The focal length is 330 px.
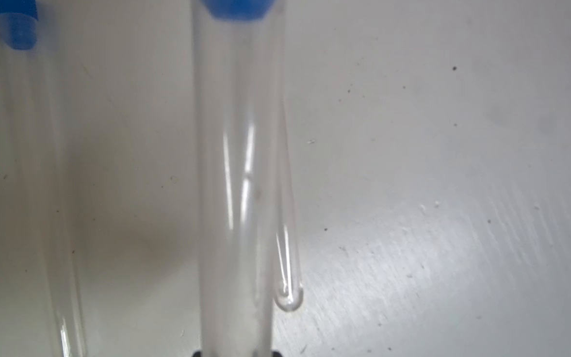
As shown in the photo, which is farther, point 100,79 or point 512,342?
point 512,342

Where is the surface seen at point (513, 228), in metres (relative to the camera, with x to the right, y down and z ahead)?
(0.101, 0.021, 0.164)

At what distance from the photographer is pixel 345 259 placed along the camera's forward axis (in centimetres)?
15.4

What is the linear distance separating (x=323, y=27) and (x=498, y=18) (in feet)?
0.246

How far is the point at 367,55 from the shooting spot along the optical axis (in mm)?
148

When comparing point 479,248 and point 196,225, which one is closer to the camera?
point 196,225

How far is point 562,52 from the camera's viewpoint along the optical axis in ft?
0.526

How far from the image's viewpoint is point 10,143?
12.8 centimetres

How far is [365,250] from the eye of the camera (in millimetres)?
155

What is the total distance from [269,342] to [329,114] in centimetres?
10.1

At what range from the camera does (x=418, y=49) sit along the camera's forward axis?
0.495ft

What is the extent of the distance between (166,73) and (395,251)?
127 millimetres

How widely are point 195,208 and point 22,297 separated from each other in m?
0.090

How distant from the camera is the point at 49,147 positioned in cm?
13.0

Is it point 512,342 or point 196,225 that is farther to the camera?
point 512,342

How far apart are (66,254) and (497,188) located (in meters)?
0.197

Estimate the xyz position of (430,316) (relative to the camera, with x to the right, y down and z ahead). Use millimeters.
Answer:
(66, 61, 162)

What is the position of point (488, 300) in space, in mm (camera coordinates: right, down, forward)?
(92, 53, 165)

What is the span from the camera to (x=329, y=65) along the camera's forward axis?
146 millimetres

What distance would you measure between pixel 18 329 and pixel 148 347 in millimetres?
62

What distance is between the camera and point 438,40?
0.152 meters
